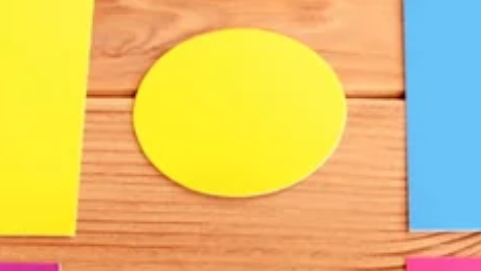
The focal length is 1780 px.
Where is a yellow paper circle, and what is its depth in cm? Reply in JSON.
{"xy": [239, 113], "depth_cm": 51.7}
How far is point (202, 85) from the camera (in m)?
0.520
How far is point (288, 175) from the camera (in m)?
0.506
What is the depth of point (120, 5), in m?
0.535
